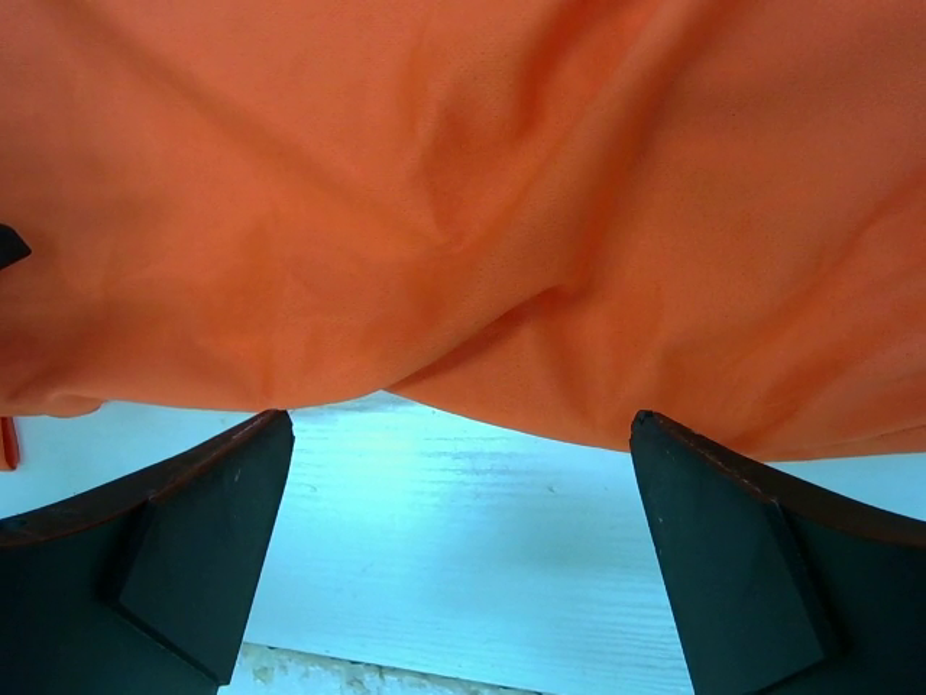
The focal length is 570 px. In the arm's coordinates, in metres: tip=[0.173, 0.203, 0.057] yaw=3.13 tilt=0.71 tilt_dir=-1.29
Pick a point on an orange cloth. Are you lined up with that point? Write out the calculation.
Orange cloth: pixel (551, 217)
Going straight down, the gripper lands at: (493, 382)
Gap right in the image ≈ 0.018 m
Gap up in the image ≈ 0.053 m
Image right, in the arm's axes = (cos(yaw), sin(yaw)) = (cos(3.13), sin(3.13)) = (-1.000, 0.012)
Image up, in the arm's axes = (-sin(yaw), cos(yaw)) = (-0.012, -1.000)
Move = gap right × image right + gap up × image up = 0.018 × (-1.000, 0.012) + 0.053 × (-0.012, -1.000) = (-0.019, -0.053) m
New position = tip + move = (0.173, 0.203) + (-0.019, -0.053) = (0.154, 0.150) m
Distance to move = √((-0.019)² + (-0.053)²) = 0.056 m
Lined up (within 0.02 m)? 0.056 ≥ 0.02, so no
